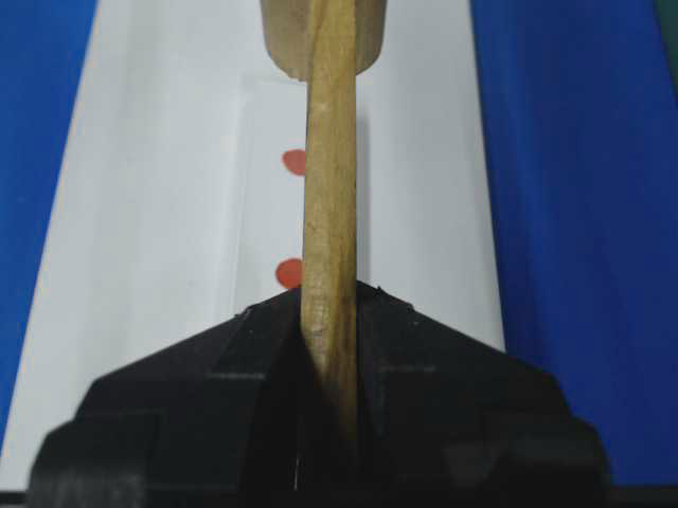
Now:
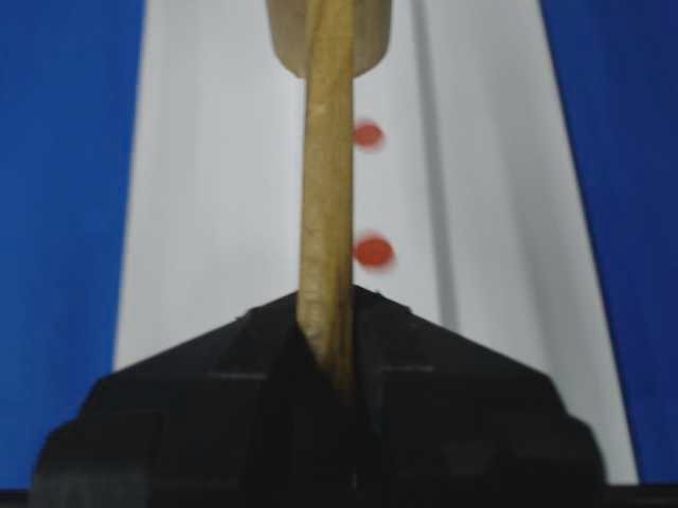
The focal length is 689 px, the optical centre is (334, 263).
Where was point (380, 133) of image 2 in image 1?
hidden
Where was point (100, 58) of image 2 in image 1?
[23, 153]
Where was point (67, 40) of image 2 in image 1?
out of view
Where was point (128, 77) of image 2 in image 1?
[53, 177]
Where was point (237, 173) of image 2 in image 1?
[162, 295]
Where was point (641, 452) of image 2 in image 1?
out of view
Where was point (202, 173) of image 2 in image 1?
[124, 293]
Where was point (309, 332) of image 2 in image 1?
moved
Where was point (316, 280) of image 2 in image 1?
moved
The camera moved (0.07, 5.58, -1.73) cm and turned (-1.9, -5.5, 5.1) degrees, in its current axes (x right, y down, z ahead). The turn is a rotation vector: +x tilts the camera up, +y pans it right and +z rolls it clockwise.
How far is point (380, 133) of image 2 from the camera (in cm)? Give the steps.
Same point in image 1: hidden, so can't triangulate
Estimated depth: about 36.3 cm
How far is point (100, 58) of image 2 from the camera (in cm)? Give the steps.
Same point in image 1: (23, 153)
Lens distortion: small
Corrected for the turn = (23, 153) rotated by (1.9, 5.5, -5.1) degrees = (89, 158)
Parallax in y = 158 - 58 = 100 px
Pixels from centre = 158 - 263 = -105 px
Depth = (focal length * move down - pixels from centre * move ahead) / parallax = (689 * 5.58 - (-105) * (-1.73)) / 100 = (3844.62 - 181.65) / 100 = 3662.97 / 100 = 36.6 cm
